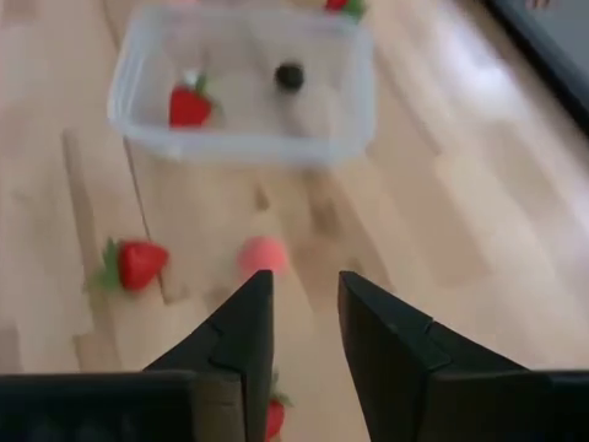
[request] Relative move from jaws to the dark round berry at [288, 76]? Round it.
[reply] The displacement from the fingertips to the dark round berry at [288, 76] in the end-effector frame is 0.00 meters left, 0.05 meters up and 0.24 meters forward.
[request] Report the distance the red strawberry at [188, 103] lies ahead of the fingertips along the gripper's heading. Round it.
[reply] In the gripper's forward direction, the gap from the tips to the red strawberry at [188, 103] measures 0.20 meters.
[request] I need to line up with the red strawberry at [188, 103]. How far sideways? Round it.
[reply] Lining my fingers up with the red strawberry at [188, 103] takes a sideways move of 0.08 meters left.
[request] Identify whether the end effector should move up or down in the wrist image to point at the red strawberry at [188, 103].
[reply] In this camera frame, the fingers aim at the red strawberry at [188, 103] once they move up.
